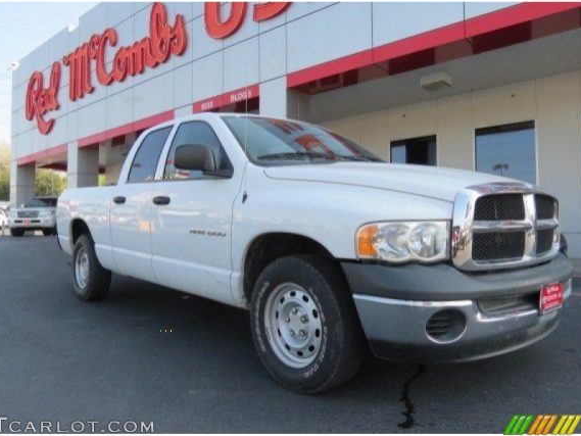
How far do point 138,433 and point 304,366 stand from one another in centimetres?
105

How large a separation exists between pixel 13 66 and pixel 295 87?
21.6 m

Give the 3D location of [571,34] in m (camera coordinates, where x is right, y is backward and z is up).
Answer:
(4.96, -9.18, 3.25)

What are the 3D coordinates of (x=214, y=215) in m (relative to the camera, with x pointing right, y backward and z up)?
(-0.56, -3.84, 0.02)

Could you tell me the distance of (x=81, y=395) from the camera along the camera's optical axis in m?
3.28

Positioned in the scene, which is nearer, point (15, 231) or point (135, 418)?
point (135, 418)

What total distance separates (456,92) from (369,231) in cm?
1106

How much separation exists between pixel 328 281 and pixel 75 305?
4.05 metres

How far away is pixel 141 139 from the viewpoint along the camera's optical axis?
5.35m

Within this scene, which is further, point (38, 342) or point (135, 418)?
point (38, 342)

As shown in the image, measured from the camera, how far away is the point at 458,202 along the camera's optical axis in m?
2.85

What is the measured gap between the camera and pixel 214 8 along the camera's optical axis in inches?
544

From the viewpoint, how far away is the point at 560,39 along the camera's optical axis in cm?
942

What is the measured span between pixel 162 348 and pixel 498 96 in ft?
35.1

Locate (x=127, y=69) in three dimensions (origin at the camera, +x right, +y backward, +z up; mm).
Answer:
(-5631, -17678, 5103)

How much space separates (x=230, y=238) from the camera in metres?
3.69

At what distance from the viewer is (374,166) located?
3.56 meters

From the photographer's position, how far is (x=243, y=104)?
13.7 m

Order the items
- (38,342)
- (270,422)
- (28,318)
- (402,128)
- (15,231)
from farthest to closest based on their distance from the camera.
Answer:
(15,231)
(402,128)
(28,318)
(38,342)
(270,422)

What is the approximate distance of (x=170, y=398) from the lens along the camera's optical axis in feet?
10.6

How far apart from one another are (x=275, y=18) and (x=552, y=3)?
6.31 meters

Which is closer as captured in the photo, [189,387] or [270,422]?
[270,422]

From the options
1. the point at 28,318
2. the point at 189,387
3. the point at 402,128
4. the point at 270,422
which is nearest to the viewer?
the point at 270,422
